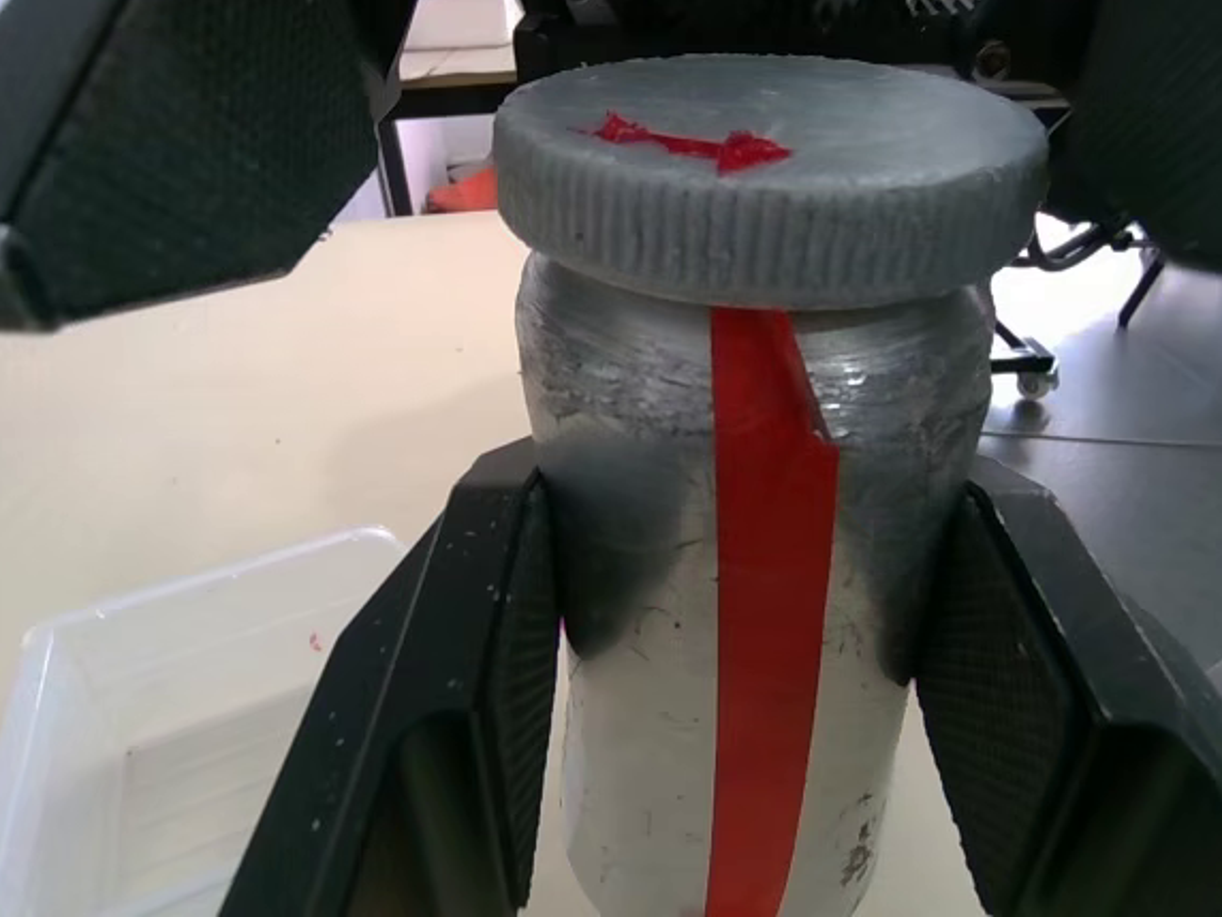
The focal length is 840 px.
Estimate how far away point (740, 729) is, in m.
0.080
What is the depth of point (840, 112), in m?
0.073
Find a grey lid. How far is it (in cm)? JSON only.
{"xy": [909, 191], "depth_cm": 5.8}
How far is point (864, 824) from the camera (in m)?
0.093
